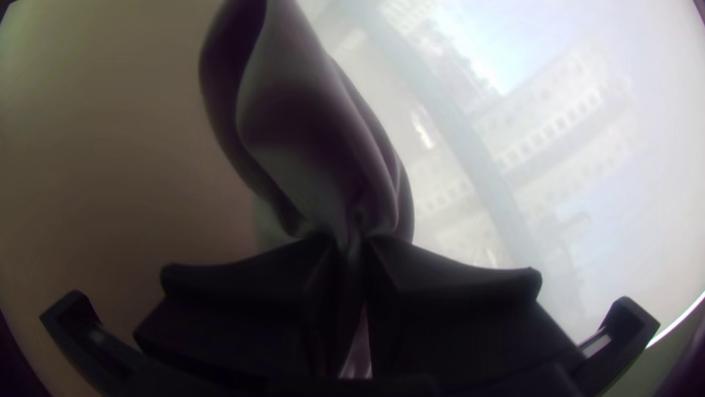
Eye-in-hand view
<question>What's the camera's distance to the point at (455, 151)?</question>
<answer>49.7 cm</answer>
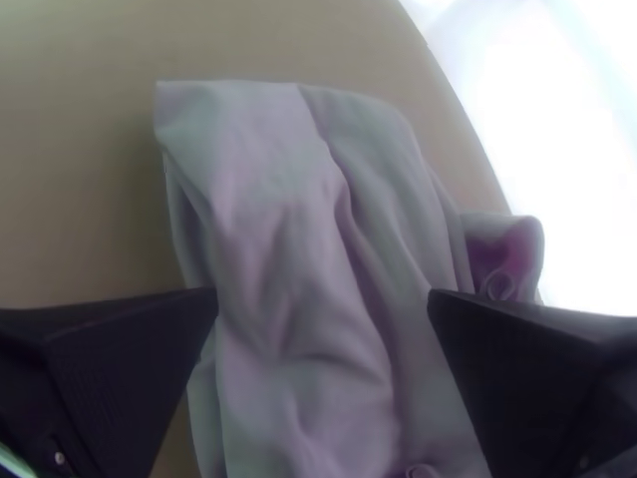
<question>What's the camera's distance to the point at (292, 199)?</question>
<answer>15.0 cm</answer>
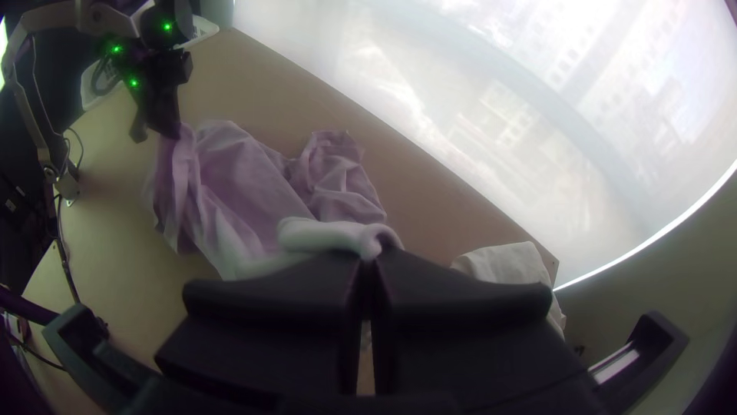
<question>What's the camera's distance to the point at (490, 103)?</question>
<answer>62.6 cm</answer>
